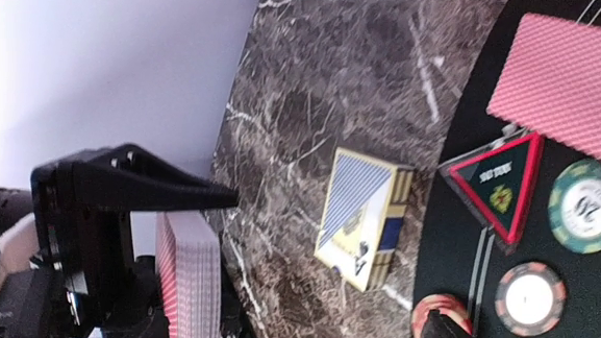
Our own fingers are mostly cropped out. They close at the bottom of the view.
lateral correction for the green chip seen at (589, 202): right
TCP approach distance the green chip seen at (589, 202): 4.0 cm
